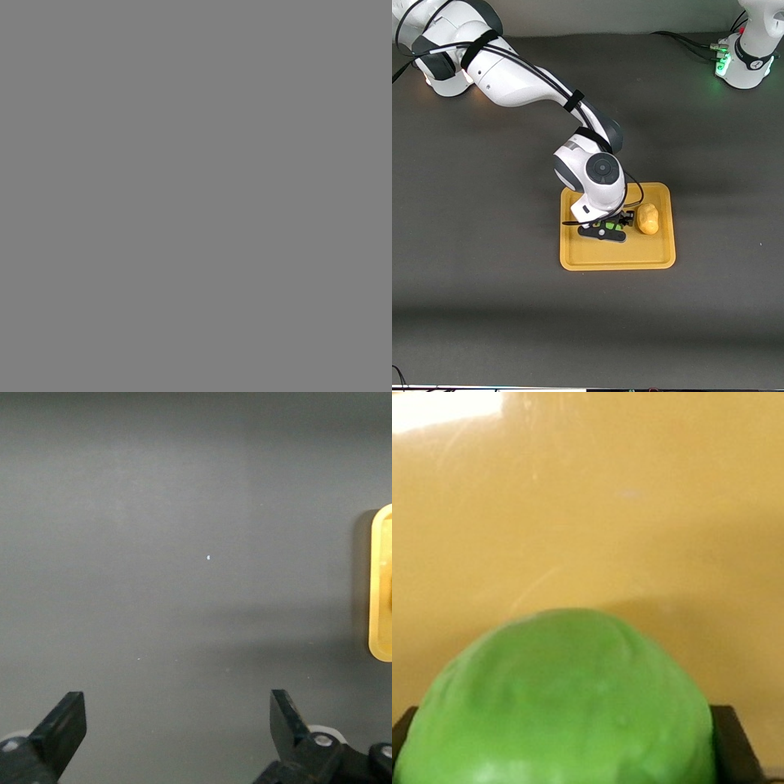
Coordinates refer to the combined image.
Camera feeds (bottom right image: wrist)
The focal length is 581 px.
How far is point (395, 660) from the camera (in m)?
0.183
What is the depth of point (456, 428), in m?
0.176
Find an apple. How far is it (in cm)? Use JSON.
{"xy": [556, 745], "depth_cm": 10.7}
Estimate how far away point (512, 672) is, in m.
0.119
